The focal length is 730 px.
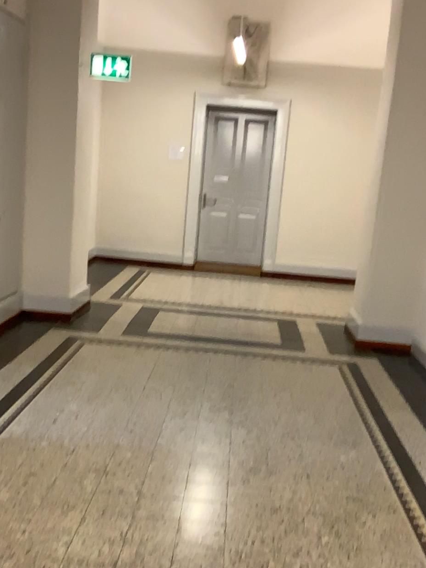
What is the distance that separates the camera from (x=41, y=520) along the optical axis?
2.99m

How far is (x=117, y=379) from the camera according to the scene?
496 centimetres

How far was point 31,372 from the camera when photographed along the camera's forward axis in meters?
4.92

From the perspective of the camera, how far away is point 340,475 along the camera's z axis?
371cm

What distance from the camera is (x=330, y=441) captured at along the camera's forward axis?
13.7ft

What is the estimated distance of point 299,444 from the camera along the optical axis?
407cm

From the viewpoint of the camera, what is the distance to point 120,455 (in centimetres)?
373

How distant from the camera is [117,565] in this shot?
2709 mm
